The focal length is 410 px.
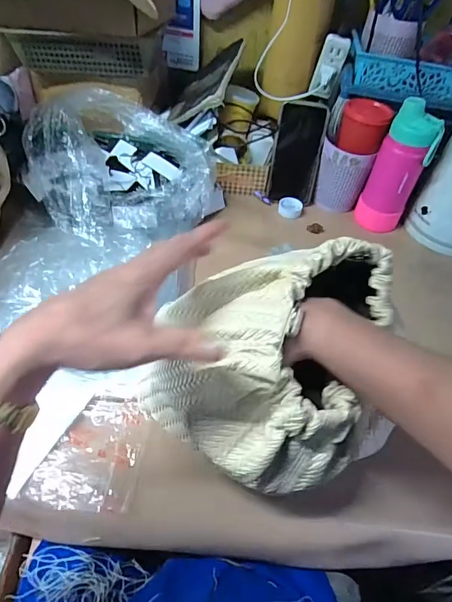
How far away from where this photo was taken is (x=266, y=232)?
0.748 m

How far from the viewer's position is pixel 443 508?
1.342 feet

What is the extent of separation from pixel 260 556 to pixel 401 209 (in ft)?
1.854

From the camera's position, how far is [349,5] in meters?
0.668

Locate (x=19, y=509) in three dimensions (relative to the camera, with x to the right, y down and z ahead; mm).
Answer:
(-197, 199, 385)

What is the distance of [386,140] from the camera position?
638 mm

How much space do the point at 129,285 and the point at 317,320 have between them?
0.128m

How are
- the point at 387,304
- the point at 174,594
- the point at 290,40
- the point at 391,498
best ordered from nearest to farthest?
1. the point at 387,304
2. the point at 174,594
3. the point at 391,498
4. the point at 290,40

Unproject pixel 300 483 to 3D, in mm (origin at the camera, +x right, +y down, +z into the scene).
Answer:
(60, 147, 327)

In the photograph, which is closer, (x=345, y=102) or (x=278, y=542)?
(x=278, y=542)

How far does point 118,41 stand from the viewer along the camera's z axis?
0.633 m

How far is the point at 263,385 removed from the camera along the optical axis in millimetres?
284

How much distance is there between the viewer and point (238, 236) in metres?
0.750

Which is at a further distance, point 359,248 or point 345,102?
point 345,102

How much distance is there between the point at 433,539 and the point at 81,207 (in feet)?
1.876

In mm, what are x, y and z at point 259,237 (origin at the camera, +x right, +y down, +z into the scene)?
(63, -117, 752)

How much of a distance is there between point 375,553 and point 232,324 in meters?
0.331

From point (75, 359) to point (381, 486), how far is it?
1.171ft

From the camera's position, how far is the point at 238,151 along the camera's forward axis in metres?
0.742

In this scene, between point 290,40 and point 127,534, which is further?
point 290,40

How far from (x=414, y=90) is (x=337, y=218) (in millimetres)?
236

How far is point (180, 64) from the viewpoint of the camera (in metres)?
0.834

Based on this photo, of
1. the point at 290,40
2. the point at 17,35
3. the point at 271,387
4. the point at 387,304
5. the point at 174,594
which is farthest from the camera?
the point at 290,40
